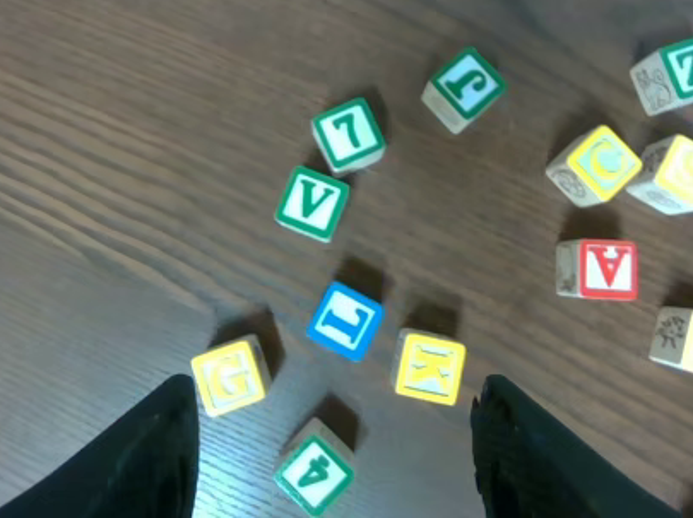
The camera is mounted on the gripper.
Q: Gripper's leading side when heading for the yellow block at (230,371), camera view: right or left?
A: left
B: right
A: A: left
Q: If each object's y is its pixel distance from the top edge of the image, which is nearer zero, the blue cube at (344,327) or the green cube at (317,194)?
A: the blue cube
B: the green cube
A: B: the green cube
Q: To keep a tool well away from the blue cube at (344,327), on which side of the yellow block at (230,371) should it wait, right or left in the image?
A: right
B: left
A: B: left
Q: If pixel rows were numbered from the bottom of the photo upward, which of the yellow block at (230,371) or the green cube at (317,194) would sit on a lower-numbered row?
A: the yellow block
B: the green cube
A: A: the yellow block
